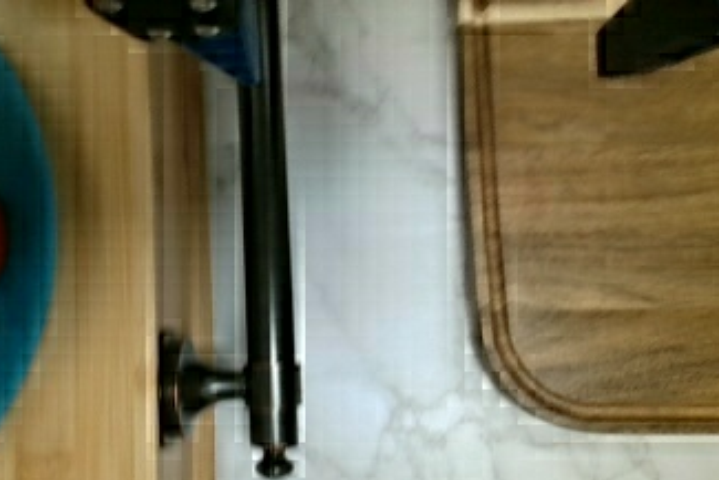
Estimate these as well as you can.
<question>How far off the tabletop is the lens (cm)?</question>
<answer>The camera is at 38.2 centimeters.</answer>
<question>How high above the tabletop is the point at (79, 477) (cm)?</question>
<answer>Its height is 12.7 centimeters.</answer>
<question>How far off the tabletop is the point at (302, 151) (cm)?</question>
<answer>Its height is 0.0 centimeters.</answer>
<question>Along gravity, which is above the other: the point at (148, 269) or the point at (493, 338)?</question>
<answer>It's the point at (148, 269).</answer>
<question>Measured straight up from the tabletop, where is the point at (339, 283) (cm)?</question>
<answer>It's 0.0 centimeters up.</answer>
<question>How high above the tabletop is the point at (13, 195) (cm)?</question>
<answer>It's 14.5 centimeters up.</answer>
